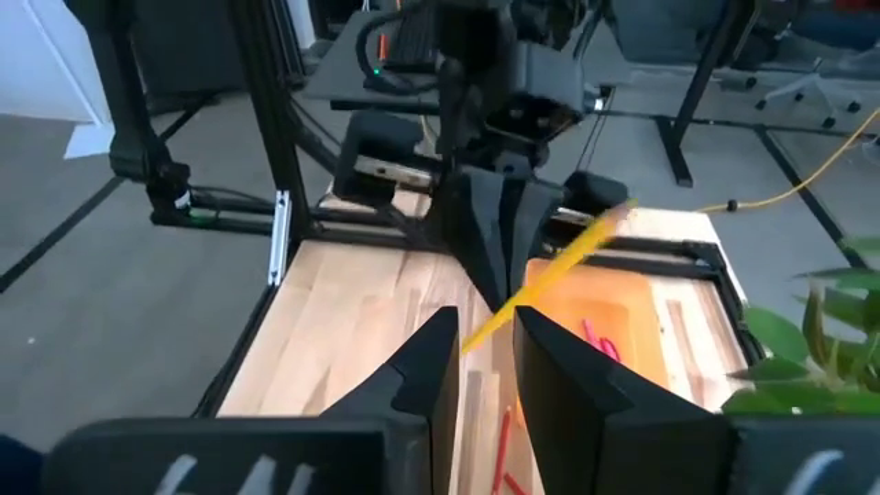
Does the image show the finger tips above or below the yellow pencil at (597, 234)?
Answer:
below
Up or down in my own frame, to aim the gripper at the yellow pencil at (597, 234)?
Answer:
down
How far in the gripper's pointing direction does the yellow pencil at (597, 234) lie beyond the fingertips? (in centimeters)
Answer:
14.9 cm
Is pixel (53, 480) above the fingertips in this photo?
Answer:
no
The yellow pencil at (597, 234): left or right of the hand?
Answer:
right
